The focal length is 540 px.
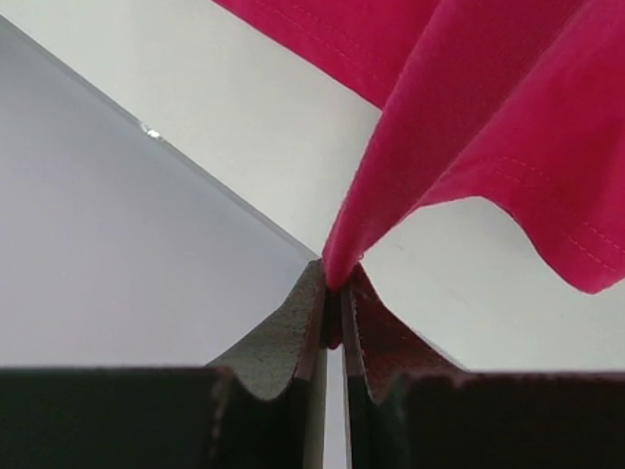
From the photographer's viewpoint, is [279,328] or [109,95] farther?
[109,95]

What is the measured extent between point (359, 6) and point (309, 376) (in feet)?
0.496

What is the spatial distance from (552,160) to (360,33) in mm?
82

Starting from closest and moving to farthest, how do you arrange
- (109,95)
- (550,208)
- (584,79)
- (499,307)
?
(584,79), (550,208), (499,307), (109,95)

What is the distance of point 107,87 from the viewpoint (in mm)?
319

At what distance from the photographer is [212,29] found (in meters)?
0.240

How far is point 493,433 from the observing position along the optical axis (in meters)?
0.029

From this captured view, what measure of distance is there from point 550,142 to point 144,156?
0.317 m

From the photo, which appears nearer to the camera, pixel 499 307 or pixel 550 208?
pixel 550 208

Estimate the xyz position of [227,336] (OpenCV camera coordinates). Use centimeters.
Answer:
(-5.8, 6.9, 35.8)

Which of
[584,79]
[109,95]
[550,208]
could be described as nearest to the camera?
[584,79]

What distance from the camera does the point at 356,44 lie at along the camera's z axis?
7.71 inches

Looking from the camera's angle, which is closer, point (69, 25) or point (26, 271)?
point (69, 25)

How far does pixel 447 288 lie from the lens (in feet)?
0.833

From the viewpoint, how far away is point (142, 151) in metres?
0.411

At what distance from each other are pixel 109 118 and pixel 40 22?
4.30 inches

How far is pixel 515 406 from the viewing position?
30 mm

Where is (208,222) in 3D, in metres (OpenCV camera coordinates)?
(-0.078, -0.008, 0.395)

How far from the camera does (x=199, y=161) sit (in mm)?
311

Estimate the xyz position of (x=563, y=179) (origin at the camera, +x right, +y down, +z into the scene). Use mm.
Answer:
(85, -18, 177)

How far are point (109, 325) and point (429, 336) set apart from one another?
20.0cm

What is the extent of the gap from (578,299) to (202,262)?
25.1 centimetres

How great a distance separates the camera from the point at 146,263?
372 millimetres
